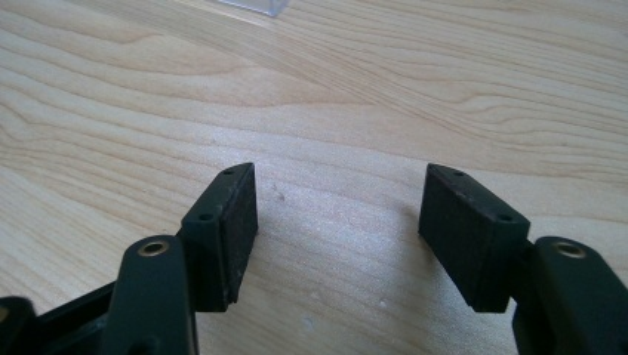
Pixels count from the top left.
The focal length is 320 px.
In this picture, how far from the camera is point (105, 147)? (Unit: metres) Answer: 0.125 metres
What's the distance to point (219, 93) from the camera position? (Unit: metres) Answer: 0.139 metres
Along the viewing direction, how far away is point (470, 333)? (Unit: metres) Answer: 0.095 metres
